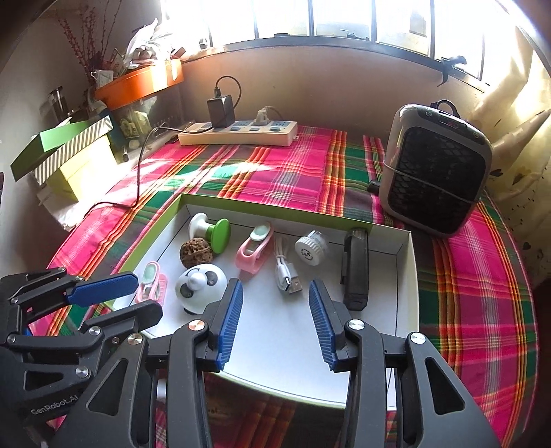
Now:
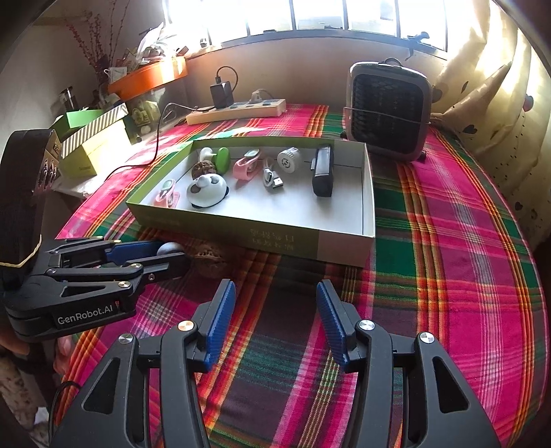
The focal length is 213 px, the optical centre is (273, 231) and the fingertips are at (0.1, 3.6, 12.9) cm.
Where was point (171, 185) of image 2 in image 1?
[155, 274]
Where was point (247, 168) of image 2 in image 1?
[254, 259]
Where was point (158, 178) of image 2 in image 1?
[140, 253]
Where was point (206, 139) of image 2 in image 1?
[201, 195]
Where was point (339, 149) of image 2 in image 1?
[376, 236]
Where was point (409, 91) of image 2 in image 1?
[470, 161]
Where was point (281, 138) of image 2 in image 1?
[300, 207]
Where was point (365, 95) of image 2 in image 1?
[415, 156]
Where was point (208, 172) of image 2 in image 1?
[202, 259]
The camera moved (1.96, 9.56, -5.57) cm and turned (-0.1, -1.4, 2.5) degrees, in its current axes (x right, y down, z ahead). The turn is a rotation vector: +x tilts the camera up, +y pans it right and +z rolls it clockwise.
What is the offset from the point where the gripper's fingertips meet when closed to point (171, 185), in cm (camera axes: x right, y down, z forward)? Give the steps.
Match in image 1: (155, 274)
Lens distortion: too large to triangulate
Estimated depth: about 22.0 cm
Right of the camera: about -11.8 cm
Down from the camera: about -5.2 cm
Offset = (right, down, depth) - fingertips = (-11.8, -5.2, 22.0) - (0.1, 3.6, 12.9) = (-11.9, -8.8, 9.1) cm
Between the fingers? no
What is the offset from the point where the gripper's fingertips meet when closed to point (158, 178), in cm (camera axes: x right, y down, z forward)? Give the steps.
Match in image 1: (140, 253)
Lens distortion: too large to triangulate
Estimated depth: about 23.0 cm
Right of the camera: about -14.4 cm
Down from the camera: about -6.5 cm
Offset = (right, down, depth) - fingertips = (-14.4, -6.5, 23.0) - (0.1, 3.6, 12.9) = (-14.5, -10.1, 10.1) cm
Between the fingers? no
